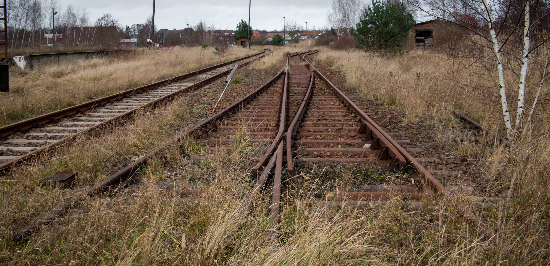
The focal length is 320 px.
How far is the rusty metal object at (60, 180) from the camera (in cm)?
326.2
